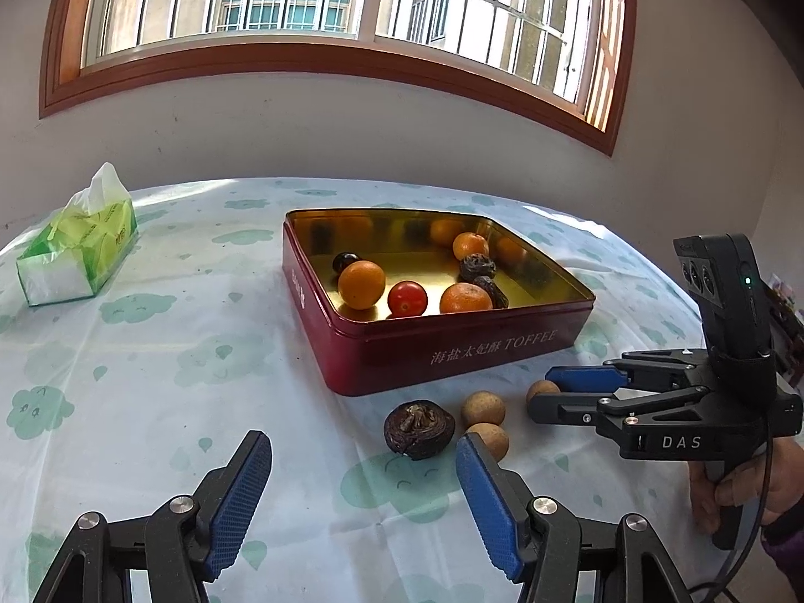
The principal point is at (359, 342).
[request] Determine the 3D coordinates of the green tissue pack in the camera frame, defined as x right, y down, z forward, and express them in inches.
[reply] (-9.7, -3.2, 8.2)
